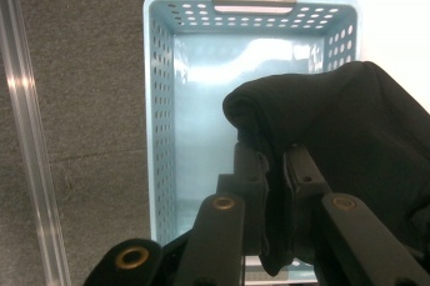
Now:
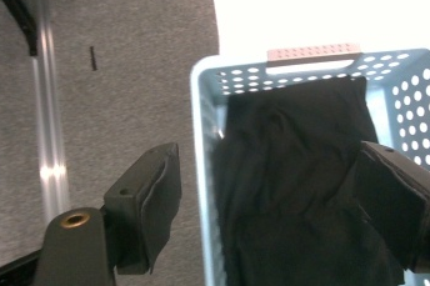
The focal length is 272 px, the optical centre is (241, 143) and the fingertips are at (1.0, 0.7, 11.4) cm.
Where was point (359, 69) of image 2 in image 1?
[298, 17]
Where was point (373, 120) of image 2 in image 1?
[309, 67]
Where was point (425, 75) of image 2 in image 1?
[349, 30]
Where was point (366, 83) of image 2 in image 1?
[308, 30]
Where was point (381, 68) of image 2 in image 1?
[318, 18]
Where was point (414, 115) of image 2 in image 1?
[338, 64]
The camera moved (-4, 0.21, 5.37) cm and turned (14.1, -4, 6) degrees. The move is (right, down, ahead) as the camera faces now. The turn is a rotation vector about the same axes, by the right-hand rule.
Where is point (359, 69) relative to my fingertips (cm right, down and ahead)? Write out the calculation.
In image 1: (298, 17)
Lens distortion: small
Corrected for the turn = (298, 17) rotated by (-14.1, 4, -6) degrees = (303, 84)
Shift in x = 303 - 359 = -56 px
Pixels from centre = 303 - 241 = 62 px
Depth = (focal length · move right - pixels from centre · move ahead) / shift = (272 · (-4) - 62 · 5.37) / (-56) = (-1088 - 332.94) / (-56) = -1420.94 / (-56) = 25.4 cm
Right of the camera = (x - centre x) · depth / focal length = (359 - 241) · 25.4 / 272 = 11.0 cm
Down from the camera = (y - centre y) · depth / focal length = (69 - 143) · 25.4 / 272 = -6.9 cm
Offset = (right, down, depth) - fingertips = (11.0, -6.9, 25.4) - (1.0, 0.7, 11.4) = (10.0, -7.6, 14.0) cm
Would closing now pinch that exact spot? no
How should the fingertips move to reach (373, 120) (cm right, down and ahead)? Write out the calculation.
In image 1: (309, 67)
Lens distortion: small
Corrected for the turn = (309, 67) rotated by (-14.1, 4, -6) degrees = (322, 128)
Shift in x = 322 - 373 = -51 px
Pixels from centre = 322 - 241 = 81 px
Depth = (focal length · move right - pixels from centre · move ahead) / shift = (272 · (-4) - 81 · 5.37) / (-51) = (-1088 - 434.97) / (-51) = -1522.97 / (-51) = 29.9 cm
Right of the camera = (x - centre x) · depth / focal length = (373 - 241) · 29.9 / 272 = 14.5 cm
Down from the camera = (y - centre y) · depth / focal length = (120 - 143) · 29.9 / 272 = -2.5 cm
Offset = (right, down, depth) - fingertips = (14.5, -2.5, 29.9) - (1.0, 0.7, 11.4) = (13.5, -3.2, 18.5) cm
Would closing now pinch that exact spot? no
